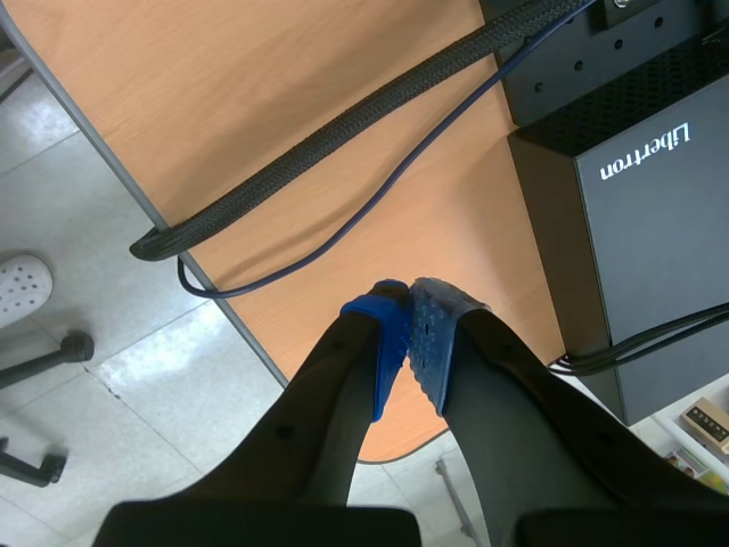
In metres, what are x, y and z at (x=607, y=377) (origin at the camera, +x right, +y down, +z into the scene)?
(0.191, 0.076, 0.356)

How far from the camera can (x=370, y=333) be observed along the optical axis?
0.10 metres

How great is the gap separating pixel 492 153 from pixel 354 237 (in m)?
0.11

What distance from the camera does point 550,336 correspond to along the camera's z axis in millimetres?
405

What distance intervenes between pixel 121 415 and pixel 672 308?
1.15m

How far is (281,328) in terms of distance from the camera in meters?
0.33

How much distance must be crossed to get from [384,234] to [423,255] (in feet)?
0.12

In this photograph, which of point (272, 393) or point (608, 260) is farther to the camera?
point (272, 393)

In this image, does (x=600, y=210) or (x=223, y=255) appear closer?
(x=600, y=210)

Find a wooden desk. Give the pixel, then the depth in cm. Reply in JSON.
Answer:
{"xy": [285, 103], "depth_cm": 26.5}

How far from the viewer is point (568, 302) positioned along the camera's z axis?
0.35 meters

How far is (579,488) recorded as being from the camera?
6.2cm

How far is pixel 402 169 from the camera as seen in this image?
29.4 centimetres

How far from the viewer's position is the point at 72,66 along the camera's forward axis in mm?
234

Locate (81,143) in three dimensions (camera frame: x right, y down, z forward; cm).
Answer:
(-53.4, -26.0, 82.6)

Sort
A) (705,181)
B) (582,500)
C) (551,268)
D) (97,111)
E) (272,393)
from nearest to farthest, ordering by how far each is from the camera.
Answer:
(582,500), (97,111), (705,181), (551,268), (272,393)

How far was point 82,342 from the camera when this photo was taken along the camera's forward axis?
949 mm

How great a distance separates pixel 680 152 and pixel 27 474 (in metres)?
1.25
